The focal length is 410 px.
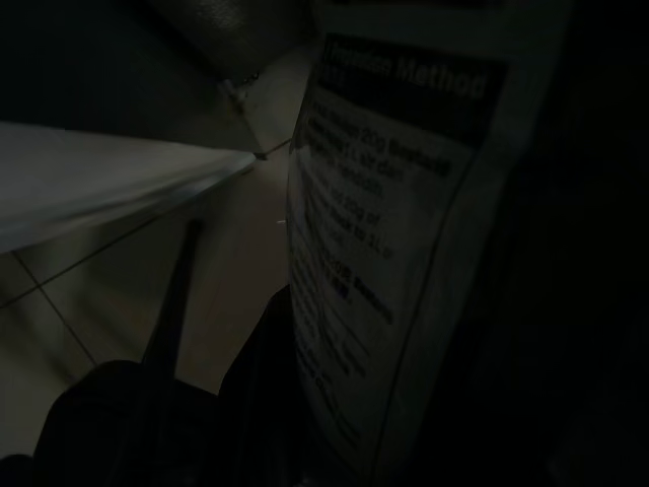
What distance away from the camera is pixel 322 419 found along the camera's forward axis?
65mm

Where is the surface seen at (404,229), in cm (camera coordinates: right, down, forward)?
(1.3, -0.2, 6.5)

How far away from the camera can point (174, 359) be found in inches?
15.13

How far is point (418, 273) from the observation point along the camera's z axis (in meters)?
0.064

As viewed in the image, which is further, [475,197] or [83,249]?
[83,249]

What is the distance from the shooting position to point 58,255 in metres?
0.791

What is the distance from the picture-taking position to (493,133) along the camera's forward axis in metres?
0.054

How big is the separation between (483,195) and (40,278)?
952mm

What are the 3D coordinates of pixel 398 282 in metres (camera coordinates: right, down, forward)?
(0.012, 0.006, 0.067)

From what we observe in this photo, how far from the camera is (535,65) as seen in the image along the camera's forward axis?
0.166ft

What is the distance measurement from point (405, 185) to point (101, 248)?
0.848 metres

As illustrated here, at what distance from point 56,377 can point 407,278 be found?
0.989 metres

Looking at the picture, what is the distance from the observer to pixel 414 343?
0.216 ft

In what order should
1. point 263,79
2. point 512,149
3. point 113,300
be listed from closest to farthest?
point 512,149
point 263,79
point 113,300

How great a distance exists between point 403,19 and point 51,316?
958 millimetres

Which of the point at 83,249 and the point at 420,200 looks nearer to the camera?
the point at 420,200

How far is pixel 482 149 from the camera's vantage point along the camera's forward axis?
5.5 cm

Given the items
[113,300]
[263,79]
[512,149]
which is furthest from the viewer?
[113,300]

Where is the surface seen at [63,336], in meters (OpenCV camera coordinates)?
(-0.531, 0.187, 0.817)

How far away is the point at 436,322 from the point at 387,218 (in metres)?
0.018

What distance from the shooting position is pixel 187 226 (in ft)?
2.382
